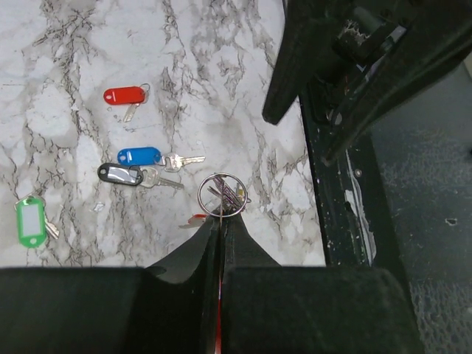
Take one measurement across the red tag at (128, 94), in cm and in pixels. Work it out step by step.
Actual size ≈ 4.8 cm
Endpoints: (103, 96), (144, 94)
Apparent size = √((144 − 103)² + (96 − 94)²) = 41 px
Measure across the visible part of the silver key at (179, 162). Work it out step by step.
Actual size ≈ 4.1 cm
Endpoints: (164, 162), (198, 162)
Apparent size = 198 − 164 = 34 px
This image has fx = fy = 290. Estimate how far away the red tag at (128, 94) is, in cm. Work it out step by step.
Distance = focal length × actual size / apparent size = 290 × 4.8 / 41 = 34.0 cm
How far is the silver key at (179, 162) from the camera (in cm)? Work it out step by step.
Distance = focal length × actual size / apparent size = 290 × 4.1 / 34 = 35.0 cm
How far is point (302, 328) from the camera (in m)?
0.03
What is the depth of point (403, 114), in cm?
53.6
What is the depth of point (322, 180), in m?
0.42
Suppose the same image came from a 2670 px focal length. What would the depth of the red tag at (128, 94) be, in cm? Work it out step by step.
Distance = focal length × actual size / apparent size = 2670 × 4.8 / 41 = 312.6 cm
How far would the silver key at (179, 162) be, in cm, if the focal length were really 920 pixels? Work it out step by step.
Distance = focal length × actual size / apparent size = 920 × 4.1 / 34 = 110.9 cm
